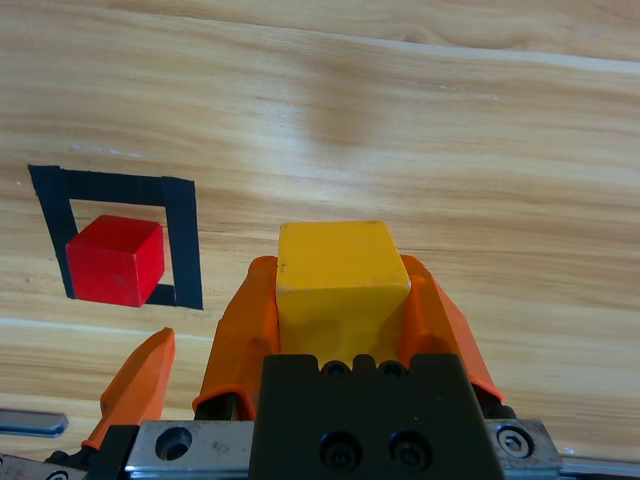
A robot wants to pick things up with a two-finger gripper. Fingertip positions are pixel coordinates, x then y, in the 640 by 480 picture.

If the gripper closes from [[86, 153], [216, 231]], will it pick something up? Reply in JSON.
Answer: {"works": false, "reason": "misses"}

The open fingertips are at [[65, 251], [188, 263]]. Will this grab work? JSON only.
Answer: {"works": true}

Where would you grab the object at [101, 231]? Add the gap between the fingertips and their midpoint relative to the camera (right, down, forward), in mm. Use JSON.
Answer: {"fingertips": [[59, 232], [192, 277]], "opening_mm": 87, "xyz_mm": [-126, 5, 255]}

